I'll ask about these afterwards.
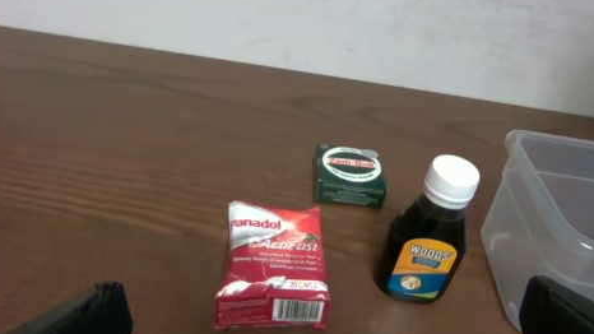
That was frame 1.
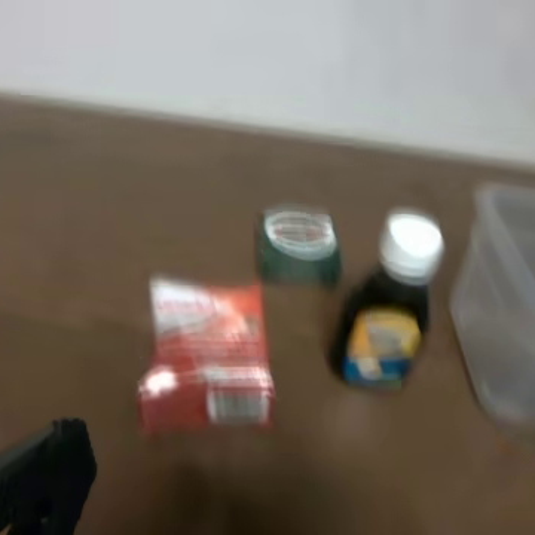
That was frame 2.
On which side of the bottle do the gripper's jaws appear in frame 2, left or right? Left
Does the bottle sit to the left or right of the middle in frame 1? Right
